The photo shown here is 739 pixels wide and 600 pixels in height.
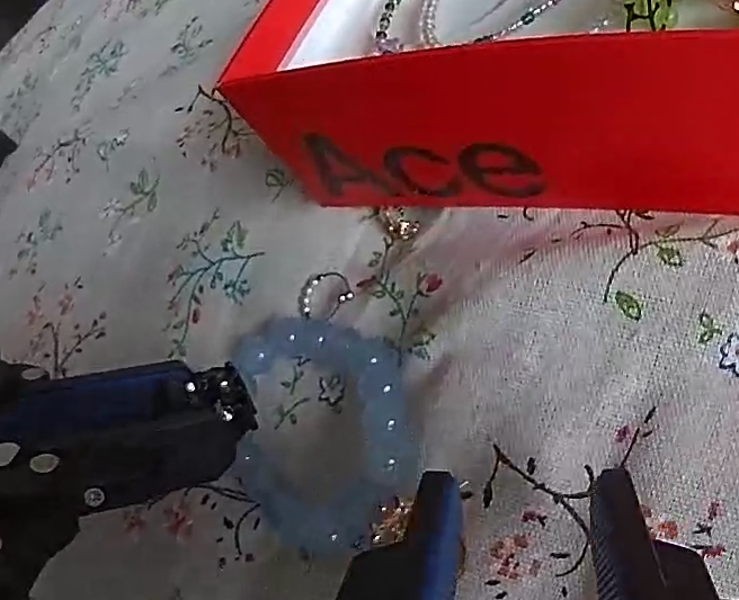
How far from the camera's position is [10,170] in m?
0.369

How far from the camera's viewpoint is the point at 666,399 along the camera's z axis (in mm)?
135

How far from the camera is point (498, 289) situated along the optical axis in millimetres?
160

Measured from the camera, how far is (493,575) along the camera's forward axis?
5.23 inches

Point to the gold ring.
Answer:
[397,518]

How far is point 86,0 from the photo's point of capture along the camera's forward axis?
1.481 feet

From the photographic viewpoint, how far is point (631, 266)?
0.474 ft

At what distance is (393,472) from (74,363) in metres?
0.157

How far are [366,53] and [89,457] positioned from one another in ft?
0.422

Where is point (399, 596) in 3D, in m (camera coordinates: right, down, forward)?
(0.003, 0.039, 0.087)

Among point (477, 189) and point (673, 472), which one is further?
point (477, 189)

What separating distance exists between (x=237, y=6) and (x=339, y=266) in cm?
18.9

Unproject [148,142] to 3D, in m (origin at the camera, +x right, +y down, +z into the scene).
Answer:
(-0.097, -0.066, 0.283)

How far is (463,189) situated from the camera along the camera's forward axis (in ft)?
0.592

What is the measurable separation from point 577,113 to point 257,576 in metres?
0.137

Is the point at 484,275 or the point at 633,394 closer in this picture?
the point at 633,394

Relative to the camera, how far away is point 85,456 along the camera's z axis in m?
0.145

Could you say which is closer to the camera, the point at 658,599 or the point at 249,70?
the point at 658,599
